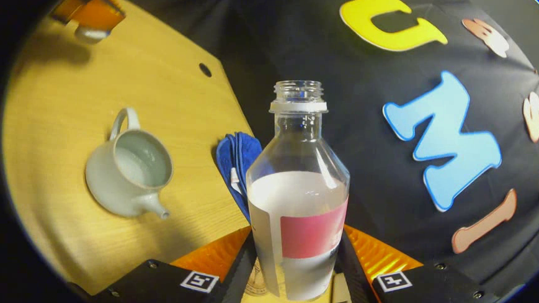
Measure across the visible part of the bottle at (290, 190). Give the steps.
Actual size ≈ 4.7 cm
Edge pixels: (247, 190), (348, 190)
Apparent size = 348 - 247 = 101 px
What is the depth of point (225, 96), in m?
0.451
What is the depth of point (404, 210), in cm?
35.1
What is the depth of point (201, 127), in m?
0.301
